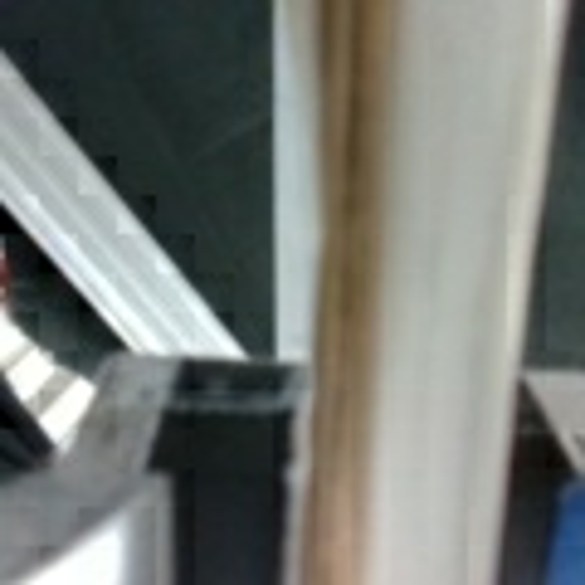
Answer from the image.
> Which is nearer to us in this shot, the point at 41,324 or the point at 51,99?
the point at 51,99
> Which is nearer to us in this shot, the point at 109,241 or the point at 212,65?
the point at 109,241
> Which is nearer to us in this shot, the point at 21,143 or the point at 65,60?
the point at 21,143
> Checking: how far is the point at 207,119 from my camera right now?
24.0 inches
